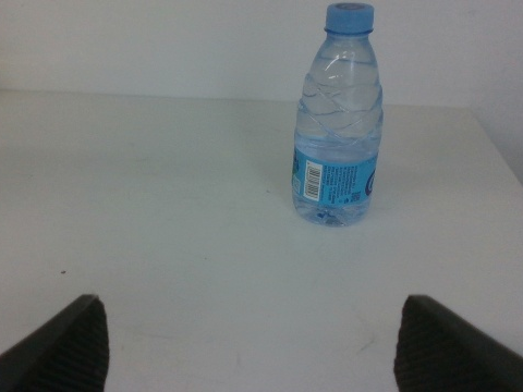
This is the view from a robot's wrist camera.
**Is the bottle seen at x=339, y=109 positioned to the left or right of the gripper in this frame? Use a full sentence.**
Relative to the end effector, the bottle seen at x=339, y=109 falls on the right.

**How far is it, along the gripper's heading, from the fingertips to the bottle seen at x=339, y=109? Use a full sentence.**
In the pointing direction, the distance still to close between the jaws and the bottle seen at x=339, y=109 is 23.2 centimeters.

